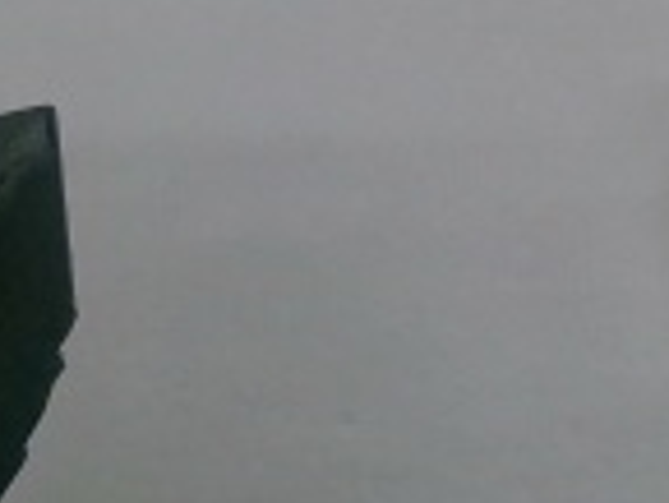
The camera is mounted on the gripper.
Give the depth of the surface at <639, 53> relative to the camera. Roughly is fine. Depth: 8 inches.
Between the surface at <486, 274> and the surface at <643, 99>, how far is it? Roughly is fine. It's about 2 inches.
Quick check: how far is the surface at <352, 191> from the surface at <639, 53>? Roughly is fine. Best guess: 3 inches.
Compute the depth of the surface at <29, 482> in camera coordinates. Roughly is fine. Estimated at 5 inches.
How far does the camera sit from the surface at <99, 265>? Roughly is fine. That's 6 inches.
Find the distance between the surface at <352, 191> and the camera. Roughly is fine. Estimated at 7 inches.
